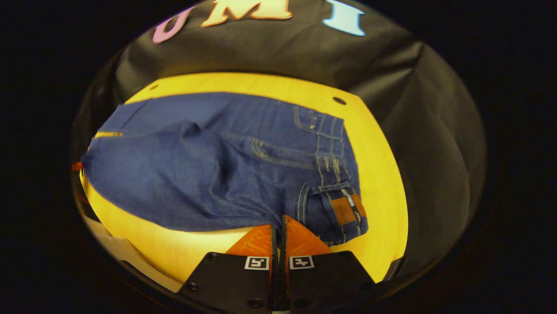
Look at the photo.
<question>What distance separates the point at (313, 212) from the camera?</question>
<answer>174 mm</answer>
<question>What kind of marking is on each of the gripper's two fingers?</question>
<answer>Each finger carries a small square black-and-white marker.</answer>
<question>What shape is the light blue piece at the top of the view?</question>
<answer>A capital letter I</answer>
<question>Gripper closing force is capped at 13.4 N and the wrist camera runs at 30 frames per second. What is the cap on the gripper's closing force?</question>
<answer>The closing force is capped at 13.4 N.</answer>
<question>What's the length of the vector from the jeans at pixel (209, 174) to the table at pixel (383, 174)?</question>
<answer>355 mm</answer>
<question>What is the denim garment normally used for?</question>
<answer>It is worn as clothing on the lower body.</answer>
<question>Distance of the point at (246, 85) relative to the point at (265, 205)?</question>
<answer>415 mm</answer>
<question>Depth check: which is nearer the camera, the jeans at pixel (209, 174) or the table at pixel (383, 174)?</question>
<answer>The jeans</answer>
